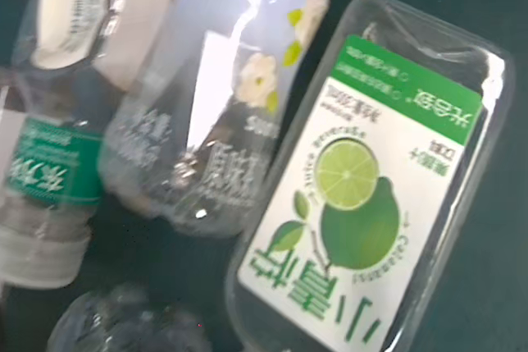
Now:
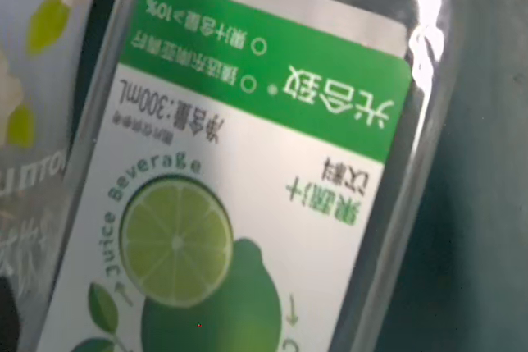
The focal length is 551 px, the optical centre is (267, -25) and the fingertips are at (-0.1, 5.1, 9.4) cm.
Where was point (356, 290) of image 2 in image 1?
[444, 211]
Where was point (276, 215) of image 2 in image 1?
[403, 166]
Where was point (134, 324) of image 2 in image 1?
[316, 216]
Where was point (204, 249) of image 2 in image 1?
[361, 180]
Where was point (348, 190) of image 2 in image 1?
[443, 158]
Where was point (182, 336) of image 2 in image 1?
[343, 226]
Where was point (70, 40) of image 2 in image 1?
[295, 65]
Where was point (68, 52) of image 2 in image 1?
[293, 72]
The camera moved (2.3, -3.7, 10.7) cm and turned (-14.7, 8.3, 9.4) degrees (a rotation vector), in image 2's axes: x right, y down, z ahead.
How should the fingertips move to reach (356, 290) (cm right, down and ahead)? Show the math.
Match in image 1: (444, 211)
Lens distortion: small
With the camera's turn undone = (444, 211) rotated by (14.7, -8.3, -9.4) degrees = (372, 30)
Shift in y = 30 - 290 = -260 px
Pixels from centre = 30 - (-25) = 55 px
Depth = (focal length · move down - pixels from centre · move ahead) / shift = (551 · (-3.7) - 55 · 10.7) / (-260) = (-2038.7 - 588.5) / (-260) = -2627.2 / (-260) = 10.1 cm
Right of the camera ≈ 1.7 cm
Down from the camera ≈ 5.4 cm
From the fingertips = (right, down, depth) - fingertips = (1.7, 5.4, 10.1) - (-0.1, 5.1, 9.4) = (1.8, 0.3, 0.7) cm
Would the fingertips close on that exact spot? yes
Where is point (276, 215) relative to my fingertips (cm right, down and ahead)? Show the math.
Match in image 1: (403, 166)
Lens distortion: small
With the camera's turn undone = (403, 166) rotated by (14.7, -8.3, -9.4) degrees = (332, -1)
Shift in y = -1 - 215 = -216 px
Pixels from centre = -1 - (-25) = 24 px
Depth = (focal length · move down - pixels from centre · move ahead) / shift = (551 · (-3.7) - 24 · 10.7) / (-216) = (-2038.7 - 256.8) / (-216) = -2295.5 / (-216) = 10.6 cm
Right of the camera ≈ 0.2 cm
Down from the camera ≈ 4.3 cm
From the fingertips = (right, down, depth) - fingertips = (0.2, 4.3, 10.6) - (-0.1, 5.1, 9.4) = (0.3, -0.8, 1.2) cm
Would the fingertips close on that exact spot? maybe
